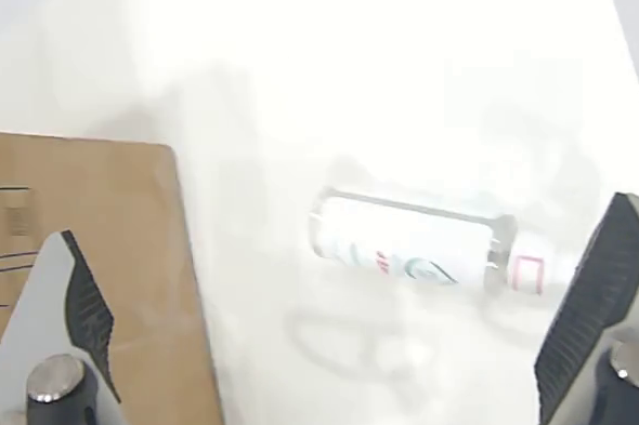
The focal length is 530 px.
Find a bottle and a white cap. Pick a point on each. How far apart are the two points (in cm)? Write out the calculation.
Bottle: at (401, 240), depth ≈ 23.2 cm
White cap: at (540, 273), depth ≈ 21.6 cm
Difference in the image plane ≈ 5.8 cm
Depth difference = 23.2 - 21.6 = 1.6 cm
Straight-line distance = sqrt(difference in the image plane^2 + depth difference^2) = sqrt(5.8^2 + 1.6^2) = 6.0 cm
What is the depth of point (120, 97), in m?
0.365
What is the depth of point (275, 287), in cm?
31.4
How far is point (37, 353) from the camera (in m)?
0.090
